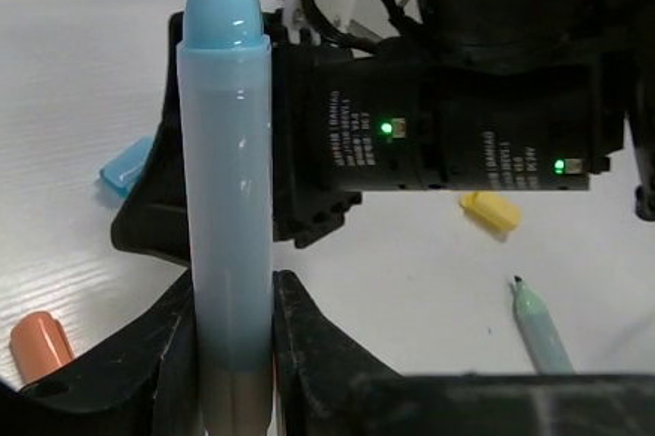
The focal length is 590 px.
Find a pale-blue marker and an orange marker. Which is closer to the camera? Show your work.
Pale-blue marker: pixel (225, 45), depth ≈ 9.4 cm
Orange marker: pixel (42, 349), depth ≈ 26.2 cm
Comparison: 9.4 < 26.2
Answer: pale-blue marker
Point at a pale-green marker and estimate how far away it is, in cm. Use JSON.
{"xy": [538, 333], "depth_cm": 40.2}
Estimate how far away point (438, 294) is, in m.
0.40
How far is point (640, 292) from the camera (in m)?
0.49
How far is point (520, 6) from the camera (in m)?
0.16
